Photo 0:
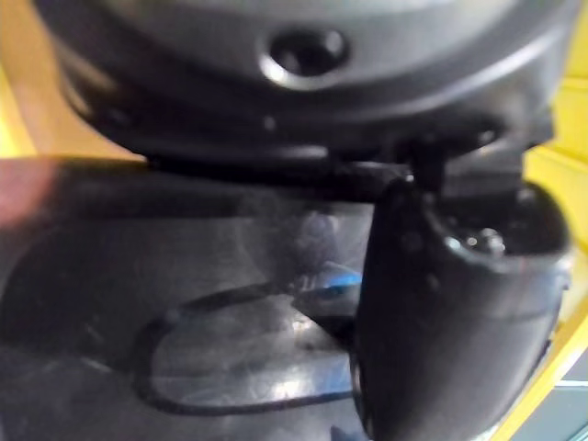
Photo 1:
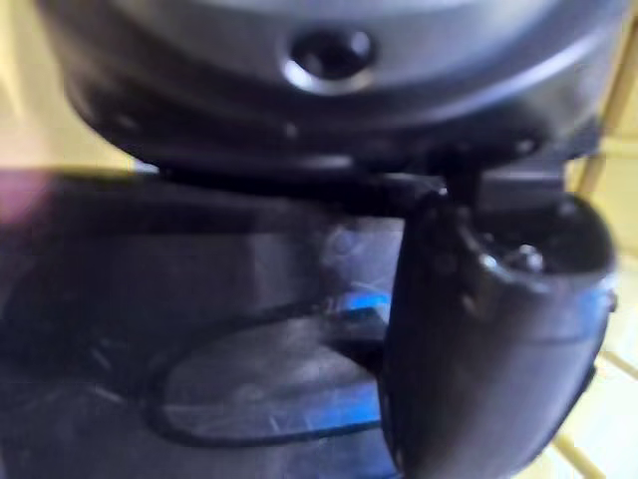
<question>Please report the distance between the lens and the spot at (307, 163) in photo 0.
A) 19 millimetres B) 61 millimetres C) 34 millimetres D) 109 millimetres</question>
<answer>B</answer>
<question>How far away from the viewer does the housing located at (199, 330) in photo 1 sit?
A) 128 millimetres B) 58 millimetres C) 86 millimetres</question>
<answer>C</answer>
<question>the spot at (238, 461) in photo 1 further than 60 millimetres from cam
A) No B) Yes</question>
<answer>B</answer>
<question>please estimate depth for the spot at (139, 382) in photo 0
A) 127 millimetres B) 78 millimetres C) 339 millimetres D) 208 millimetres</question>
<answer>B</answer>
